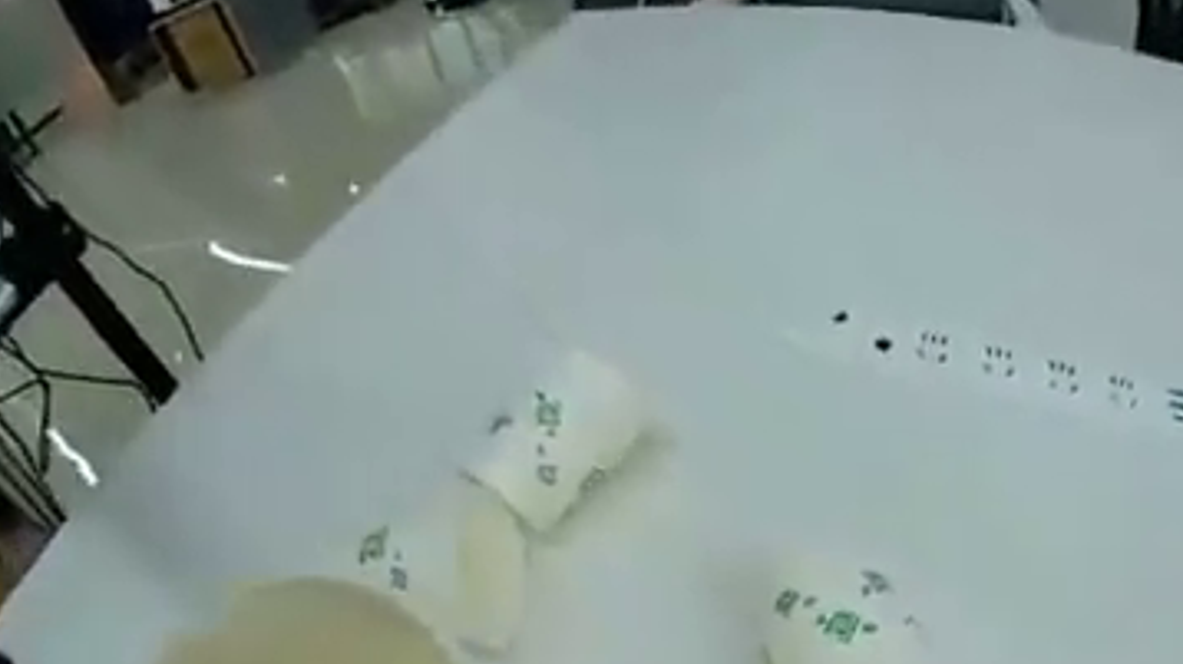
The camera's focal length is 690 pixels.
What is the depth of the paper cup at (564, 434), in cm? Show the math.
Physical span: about 8.3 cm
Edge pixels: (499, 497), (623, 379)
Span in the image = sqrt((623 - 499)^2 + (497 - 379)^2) = 171 px
Distance from the camera = focal length * physical span / span in the image = 690 * 8.3 / 171 = 33.5 cm
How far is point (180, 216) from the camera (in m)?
2.761
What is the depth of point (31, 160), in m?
4.853
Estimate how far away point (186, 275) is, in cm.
233.8
